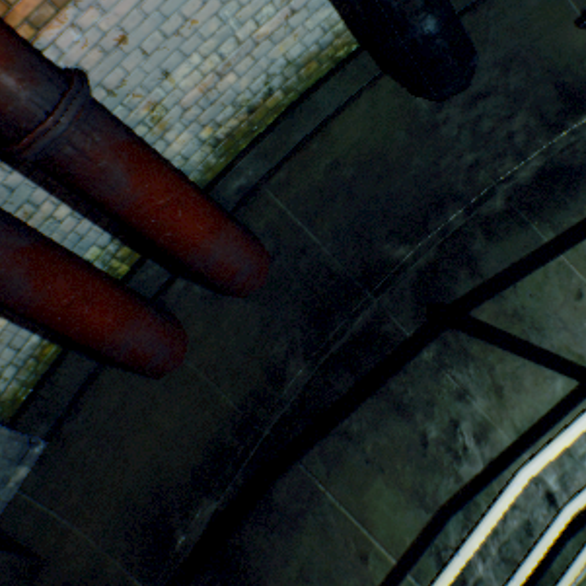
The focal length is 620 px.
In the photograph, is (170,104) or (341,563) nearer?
(341,563)

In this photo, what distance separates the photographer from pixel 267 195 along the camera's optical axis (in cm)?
483

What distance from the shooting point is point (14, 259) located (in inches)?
151

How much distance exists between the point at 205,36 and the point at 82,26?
2.52ft

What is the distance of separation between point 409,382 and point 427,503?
70 centimetres

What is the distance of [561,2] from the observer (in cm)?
410

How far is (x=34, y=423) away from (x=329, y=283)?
2304 mm

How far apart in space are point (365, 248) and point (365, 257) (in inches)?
3.2

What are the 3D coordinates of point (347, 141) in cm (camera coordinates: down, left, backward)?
(-118, -43, -469)

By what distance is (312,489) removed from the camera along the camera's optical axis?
12.7 ft

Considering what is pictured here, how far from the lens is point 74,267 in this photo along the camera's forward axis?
4125mm

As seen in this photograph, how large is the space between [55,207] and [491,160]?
297cm

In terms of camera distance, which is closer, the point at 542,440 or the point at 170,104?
the point at 542,440

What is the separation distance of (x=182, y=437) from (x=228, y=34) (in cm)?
279

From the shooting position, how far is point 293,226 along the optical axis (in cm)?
473

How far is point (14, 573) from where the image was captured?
4456 mm

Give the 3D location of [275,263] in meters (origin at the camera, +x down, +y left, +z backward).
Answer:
(-0.24, 0.11, -4.71)

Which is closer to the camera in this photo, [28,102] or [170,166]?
[28,102]

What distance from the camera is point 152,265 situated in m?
4.87

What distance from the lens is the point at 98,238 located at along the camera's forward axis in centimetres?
468

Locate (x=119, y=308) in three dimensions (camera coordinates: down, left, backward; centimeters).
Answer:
(7, 111, -435)

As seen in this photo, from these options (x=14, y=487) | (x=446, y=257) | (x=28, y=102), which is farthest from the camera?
(x=14, y=487)

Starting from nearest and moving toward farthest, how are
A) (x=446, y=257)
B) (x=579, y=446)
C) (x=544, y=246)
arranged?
1. (x=579, y=446)
2. (x=544, y=246)
3. (x=446, y=257)
